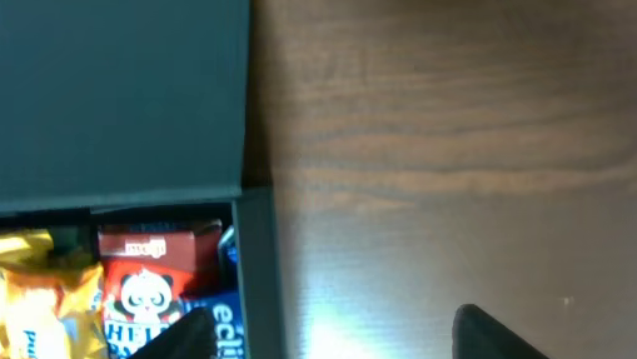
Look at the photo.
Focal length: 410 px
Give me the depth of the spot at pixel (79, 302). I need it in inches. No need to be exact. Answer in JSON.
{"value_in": 9}
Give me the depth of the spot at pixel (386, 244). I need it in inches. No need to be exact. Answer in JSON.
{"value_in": 11}
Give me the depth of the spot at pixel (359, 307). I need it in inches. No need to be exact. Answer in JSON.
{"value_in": 11}
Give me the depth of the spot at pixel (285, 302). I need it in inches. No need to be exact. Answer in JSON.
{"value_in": 11}
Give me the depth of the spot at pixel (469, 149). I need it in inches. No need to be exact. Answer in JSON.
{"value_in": 11}
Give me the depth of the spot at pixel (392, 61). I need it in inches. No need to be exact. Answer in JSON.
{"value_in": 11}
